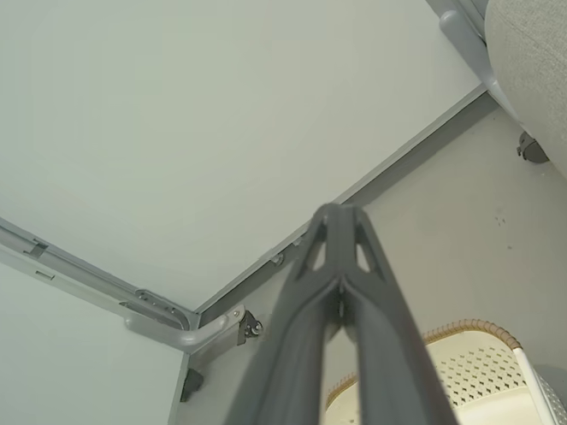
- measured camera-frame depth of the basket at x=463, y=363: 0.489 meters
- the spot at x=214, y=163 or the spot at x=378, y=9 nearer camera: the spot at x=378, y=9
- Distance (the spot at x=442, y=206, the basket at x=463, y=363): 0.359 meters
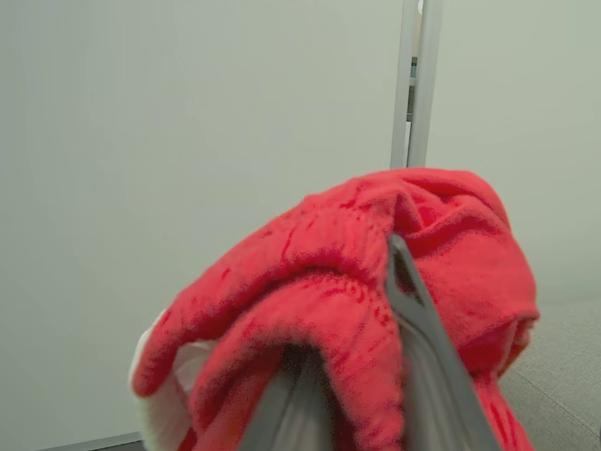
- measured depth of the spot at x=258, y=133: 0.707 meters
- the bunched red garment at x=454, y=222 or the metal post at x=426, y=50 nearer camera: the bunched red garment
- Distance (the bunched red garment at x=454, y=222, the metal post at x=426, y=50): 0.774 meters
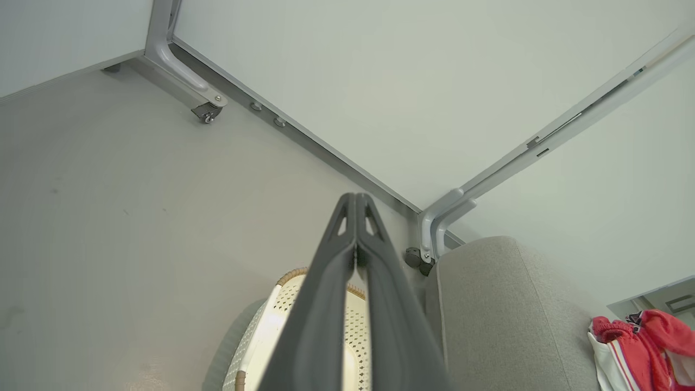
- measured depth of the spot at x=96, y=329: 0.364 meters
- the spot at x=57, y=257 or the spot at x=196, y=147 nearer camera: the spot at x=57, y=257
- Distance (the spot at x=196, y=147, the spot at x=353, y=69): 0.439 meters
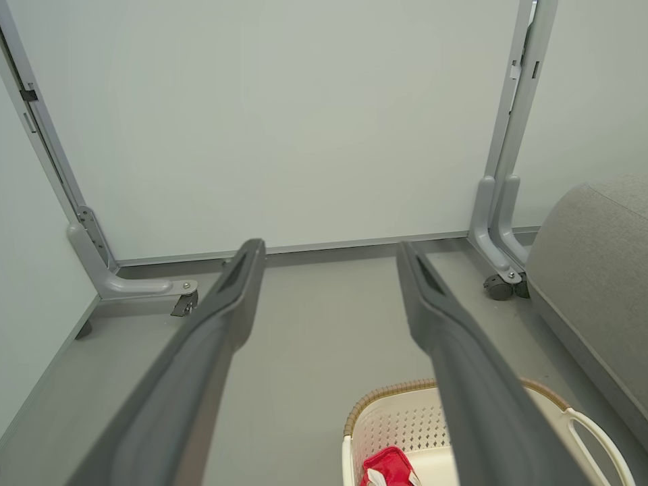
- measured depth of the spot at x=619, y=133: 0.793 meters
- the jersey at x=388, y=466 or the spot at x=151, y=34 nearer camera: the jersey at x=388, y=466
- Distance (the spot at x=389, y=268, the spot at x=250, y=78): 0.571 meters
